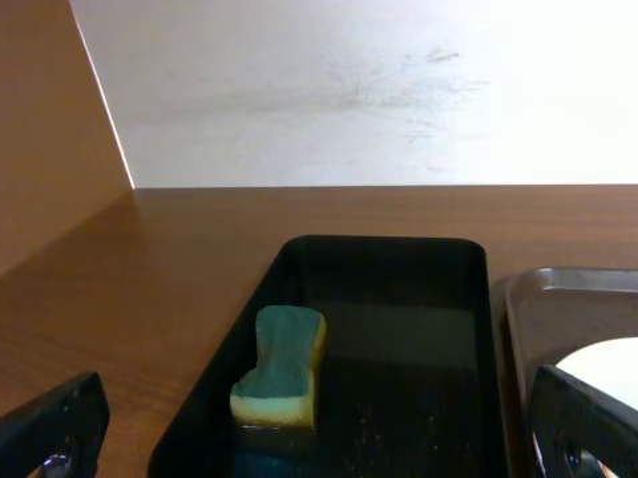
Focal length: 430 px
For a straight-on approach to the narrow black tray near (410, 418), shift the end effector 6 cm to the right and 16 cm down.
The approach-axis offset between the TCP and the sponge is 13 cm.
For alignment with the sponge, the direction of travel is left.
